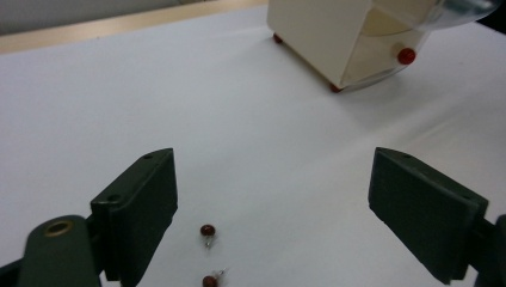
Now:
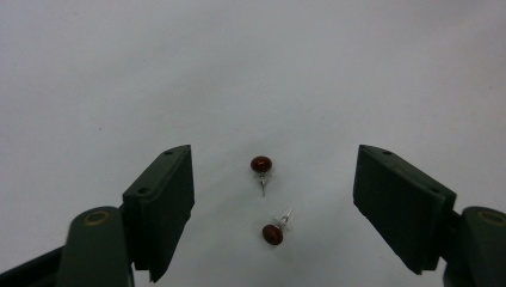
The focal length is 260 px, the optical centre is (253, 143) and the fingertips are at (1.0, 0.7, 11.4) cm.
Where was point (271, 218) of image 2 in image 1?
[211, 271]
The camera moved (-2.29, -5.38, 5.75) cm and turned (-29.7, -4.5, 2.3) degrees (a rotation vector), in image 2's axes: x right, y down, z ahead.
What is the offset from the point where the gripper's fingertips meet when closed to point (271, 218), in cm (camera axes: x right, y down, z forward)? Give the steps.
Same point in image 1: (211, 271)
Lens distortion: small
Corrected for the turn = (211, 271) rotated by (29.7, 4.5, -2.3) degrees = (237, 128)
Shift in y = 128 − 218 = -90 px
Pixels from centre = 128 − 143 = -15 px
Depth = (focal length × move down − pixels from centre × move ahead) ÷ shift = (260 × (-5.38) − (-15) × 5.75) ÷ (-90) = (-1398.8 − (-86.25)) ÷ (-90) = -1312.55 ÷ (-90) = 14.6 cm
Right of the camera = (x − centre x) × depth ÷ focal length = (271 − 253) × 14.6 ÷ 260 = 1.0 cm
Down from the camera = (y − centre y) × depth ÷ focal length = (218 − 143) × 14.6 ÷ 260 = 4.2 cm
From the fingertips = (right, down, depth) − fingertips = (1.0, 4.2, 14.6) − (1.0, 0.7, 11.4) = (0.0, 3.5, 3.2) cm
Between the fingers? no
